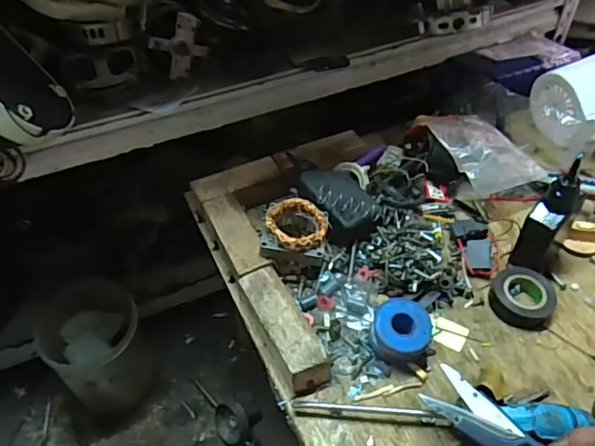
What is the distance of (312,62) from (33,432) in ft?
2.238

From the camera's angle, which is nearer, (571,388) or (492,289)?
(571,388)

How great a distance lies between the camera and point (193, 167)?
92.4cm

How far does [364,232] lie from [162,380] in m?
0.445

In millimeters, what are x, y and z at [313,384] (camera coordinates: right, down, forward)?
(15, 148, 483)

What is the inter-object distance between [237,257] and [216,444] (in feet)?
1.231

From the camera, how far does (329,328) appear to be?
1.719 feet

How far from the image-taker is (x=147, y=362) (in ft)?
2.760

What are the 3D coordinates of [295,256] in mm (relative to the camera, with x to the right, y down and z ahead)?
(-2, 35, 557)

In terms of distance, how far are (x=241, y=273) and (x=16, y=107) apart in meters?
0.281

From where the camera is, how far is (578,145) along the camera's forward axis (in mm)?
661

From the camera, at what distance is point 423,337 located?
482mm

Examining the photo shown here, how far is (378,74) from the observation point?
2.444 ft

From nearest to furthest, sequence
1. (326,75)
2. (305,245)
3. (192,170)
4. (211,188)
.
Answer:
(305,245)
(211,188)
(326,75)
(192,170)

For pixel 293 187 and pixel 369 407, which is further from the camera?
pixel 293 187

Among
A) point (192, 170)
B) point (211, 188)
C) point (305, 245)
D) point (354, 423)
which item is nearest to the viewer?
point (354, 423)

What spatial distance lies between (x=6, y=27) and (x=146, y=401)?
0.555 metres

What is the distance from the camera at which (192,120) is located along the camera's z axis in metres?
0.677

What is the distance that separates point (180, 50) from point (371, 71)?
10.41 inches

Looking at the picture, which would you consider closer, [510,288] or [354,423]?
[354,423]

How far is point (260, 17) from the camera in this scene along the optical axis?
727mm

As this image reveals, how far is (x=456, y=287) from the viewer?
0.558 meters

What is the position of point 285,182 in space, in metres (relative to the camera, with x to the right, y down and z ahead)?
(-0.015, -0.051, 0.657)
